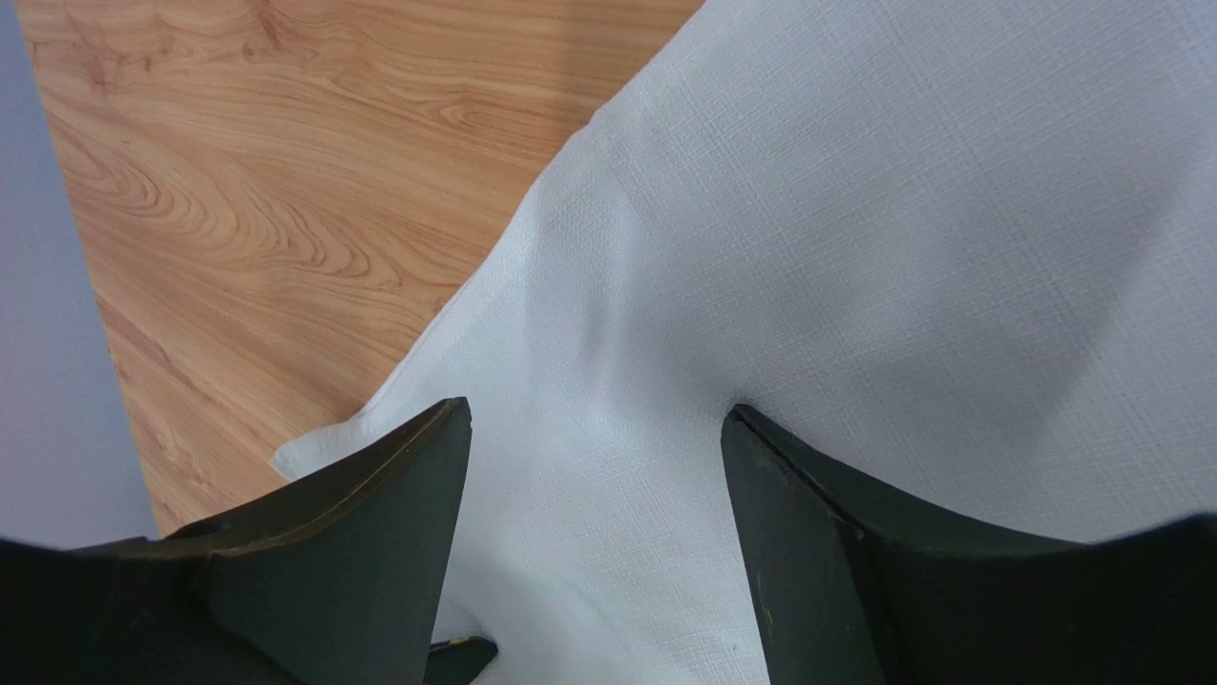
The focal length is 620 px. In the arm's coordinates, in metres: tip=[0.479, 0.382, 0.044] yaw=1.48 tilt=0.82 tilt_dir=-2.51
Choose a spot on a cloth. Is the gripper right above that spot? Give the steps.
Cloth: at (863, 229)
Where the gripper would land: (645, 384)
Offset right in the picture ~ 0.052 m
Offset up in the picture ~ 0.045 m
Picture right, in the arm's axes = (cos(yaw), sin(yaw)) = (cos(1.48), sin(1.48)) = (0.091, 0.996)
Picture up, in the arm's axes = (-sin(yaw), cos(yaw)) = (-0.996, 0.091)
Move = offset right * picture right + offset up * picture up = 0.052 * (0.091, 0.996) + 0.045 * (-0.996, 0.091) = (-0.040, 0.056) m
New position = tip + move = (0.479, 0.382) + (-0.040, 0.056) = (0.439, 0.438) m
Distance to move = sqrt((-0.040)**2 + 0.056**2) = 0.069 m
Lined up (within 0.02 m)? 0.069 >= 0.02, so no
